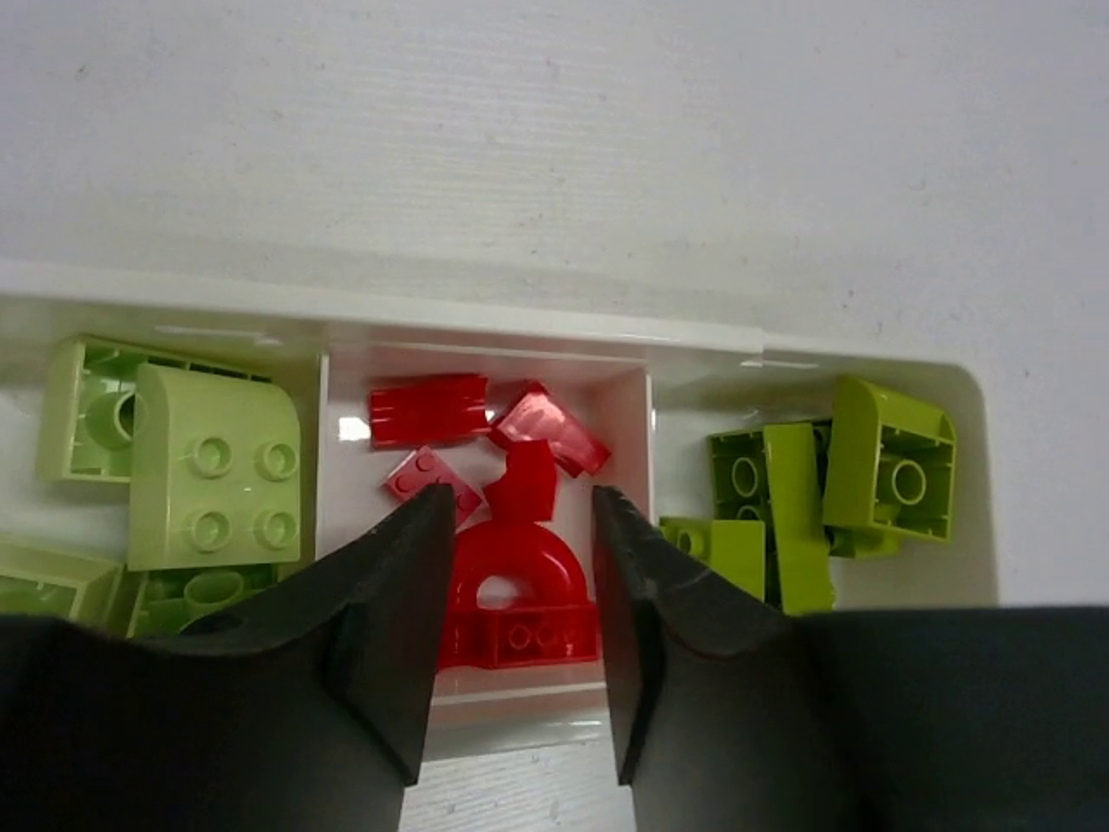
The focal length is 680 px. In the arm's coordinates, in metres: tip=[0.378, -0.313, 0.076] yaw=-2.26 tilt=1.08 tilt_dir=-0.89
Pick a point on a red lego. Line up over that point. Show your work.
Red lego: pixel (437, 411)
Where the gripper would land: (477, 508)
Gap right in the picture ~ -0.013 m
Gap up in the picture ~ 0.027 m
Picture right, in the arm's axes = (cos(yaw), sin(yaw)) = (cos(-2.26), sin(-2.26)) = (-0.636, -0.772)
Picture up, in the arm's axes = (-sin(yaw), cos(yaw)) = (0.772, -0.636)
Move = gap right * picture right + gap up * picture up = -0.013 * (-0.636, -0.772) + 0.027 * (0.772, -0.636) = (0.029, -0.007) m
Target = tip + move = (0.378, -0.313) + (0.029, -0.007) = (0.407, -0.320) m
Length of the move = sqrt(0.029**2 + (-0.007)**2) = 0.030 m
Lined up before the move (within 0.02 m)? 0.030 >= 0.02, so no
